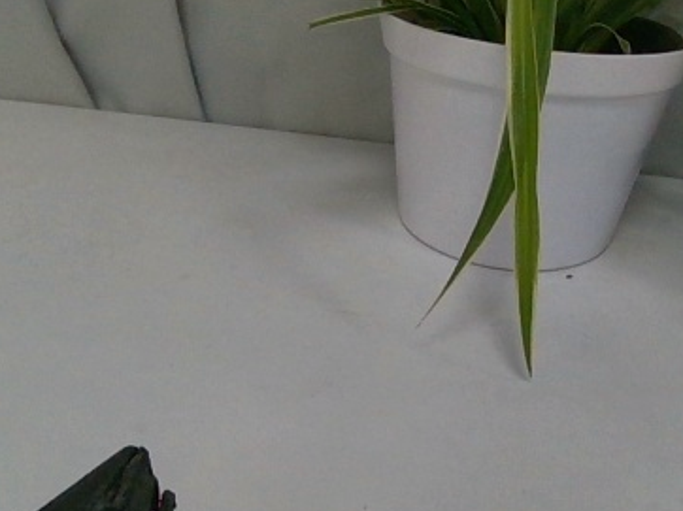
[INFO] spatial distance point (255, 417) to point (463, 68) (cm): 19.9
[INFO] spatial distance point (521, 100) to point (261, 251) (cm): 20.5
[INFO] spatial distance point (89, 68) to point (472, 32) (cm): 35.8
[INFO] point (261, 251) depth from viewpoint (cm): 46.6
[INFO] camera range to point (472, 32) (cm): 42.6
